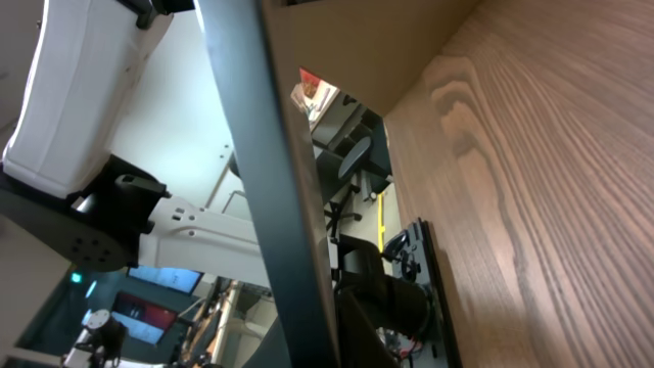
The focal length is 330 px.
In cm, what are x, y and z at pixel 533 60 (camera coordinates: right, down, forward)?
(29.4, -17.1, 45.8)

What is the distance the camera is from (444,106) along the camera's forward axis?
0.617 meters

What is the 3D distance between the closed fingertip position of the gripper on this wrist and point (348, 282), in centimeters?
25.8

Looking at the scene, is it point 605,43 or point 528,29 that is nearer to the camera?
point 605,43

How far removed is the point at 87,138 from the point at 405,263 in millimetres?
406

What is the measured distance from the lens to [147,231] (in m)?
0.302

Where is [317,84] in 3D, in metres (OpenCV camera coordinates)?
(-0.042, -0.649, 2.173)

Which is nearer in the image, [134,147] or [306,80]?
[306,80]

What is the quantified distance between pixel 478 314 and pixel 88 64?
43.1cm

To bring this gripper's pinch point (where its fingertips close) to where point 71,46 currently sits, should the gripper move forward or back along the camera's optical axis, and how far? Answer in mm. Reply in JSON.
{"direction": "forward", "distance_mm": 116}

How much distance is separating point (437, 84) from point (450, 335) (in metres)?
0.484

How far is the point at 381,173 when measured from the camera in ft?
4.963

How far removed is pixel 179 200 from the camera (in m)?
0.334

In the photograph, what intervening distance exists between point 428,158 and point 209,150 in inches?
95.31

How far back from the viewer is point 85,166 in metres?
0.268

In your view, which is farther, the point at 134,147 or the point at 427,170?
the point at 134,147

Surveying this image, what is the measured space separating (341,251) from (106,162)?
253 millimetres

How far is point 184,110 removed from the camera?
8.271ft

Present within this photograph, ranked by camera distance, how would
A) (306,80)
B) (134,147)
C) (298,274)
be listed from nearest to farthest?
(298,274)
(306,80)
(134,147)

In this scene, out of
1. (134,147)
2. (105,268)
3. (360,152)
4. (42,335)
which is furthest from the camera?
(42,335)

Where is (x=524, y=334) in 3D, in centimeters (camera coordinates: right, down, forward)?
(19.5, 14.7, 31.8)

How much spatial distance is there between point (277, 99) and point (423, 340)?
41.8cm

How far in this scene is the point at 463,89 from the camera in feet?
1.914

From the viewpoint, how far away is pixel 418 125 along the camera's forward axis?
677 millimetres

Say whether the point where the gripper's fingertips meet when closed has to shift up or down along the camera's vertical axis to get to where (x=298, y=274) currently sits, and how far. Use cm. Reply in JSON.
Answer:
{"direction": "up", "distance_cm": 2.0}

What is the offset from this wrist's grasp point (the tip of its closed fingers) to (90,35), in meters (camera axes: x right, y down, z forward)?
(-0.147, -0.128, 0.112)

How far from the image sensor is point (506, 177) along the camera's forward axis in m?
0.419
